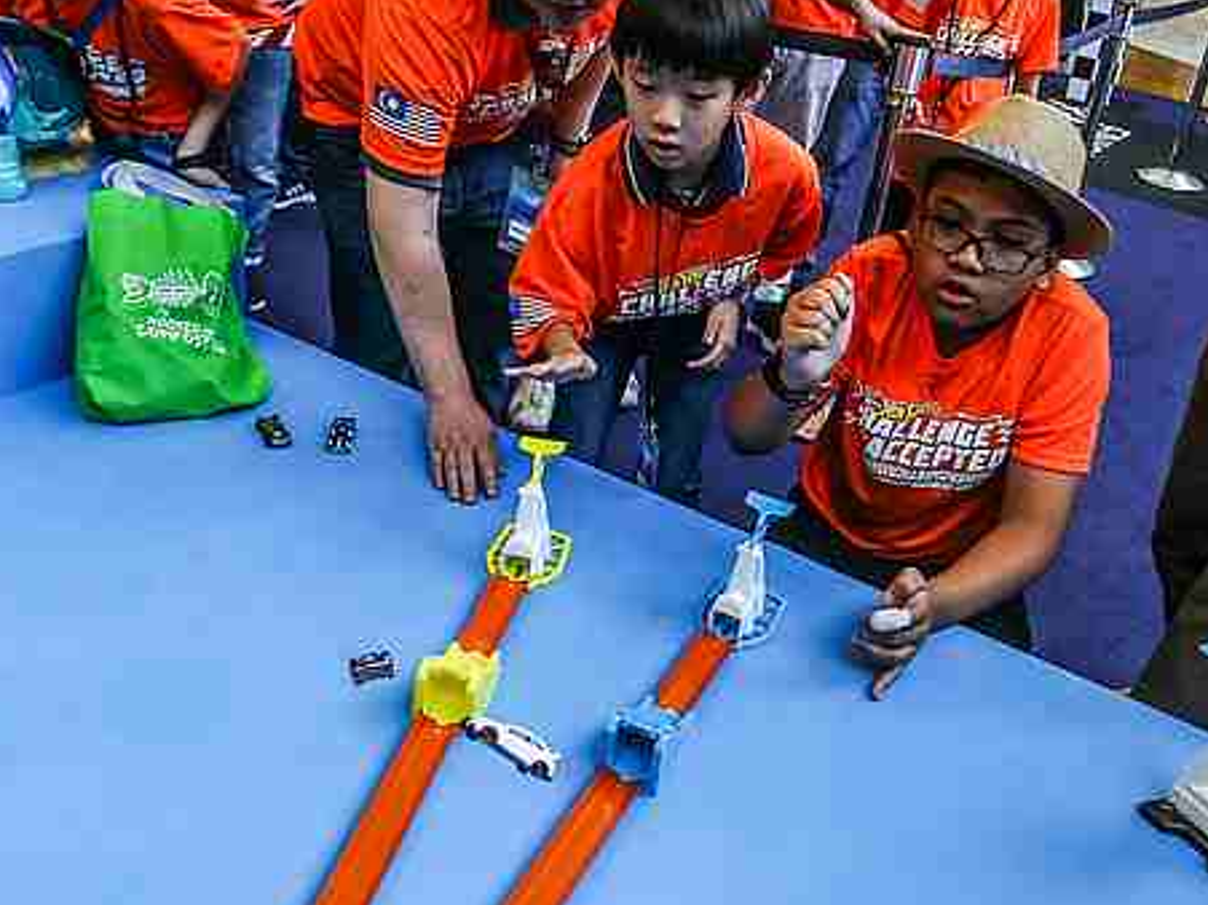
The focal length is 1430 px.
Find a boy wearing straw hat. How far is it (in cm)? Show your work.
Location: (946, 386)
Edge pixels: (877, 692), (1011, 97)
Apparent size = √((1011 − 877)² + (692 − 97)²) = 610 px
True size ≈ 65.2 cm
Depth = focal length × true size ÷ apparent size = 1430 × 65.2 ÷ 610 = 152.8 cm
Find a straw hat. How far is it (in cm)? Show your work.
Location: (1019, 161)
Edge pixels: (906, 129), (1110, 226)
Apparent size = √((1110 − 906)² + (226 − 129)²) = 226 px
True size ≈ 22.6 cm
Depth = focal length × true size ÷ apparent size = 1430 × 22.6 ÷ 226 = 143.0 cm
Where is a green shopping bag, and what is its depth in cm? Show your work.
Location: (162, 311)
Edge pixels: (145, 196), (178, 419)
Apparent size = √((178 − 145)² + (419 − 196)²) = 225 px
True size ≈ 25.4 cm
Depth = focal length × true size ÷ apparent size = 1430 × 25.4 ÷ 225 = 161.4 cm
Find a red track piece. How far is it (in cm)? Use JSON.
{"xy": [397, 799], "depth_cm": 113.5}
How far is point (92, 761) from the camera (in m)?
1.172
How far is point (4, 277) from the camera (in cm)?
163.7
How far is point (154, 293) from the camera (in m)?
1.607
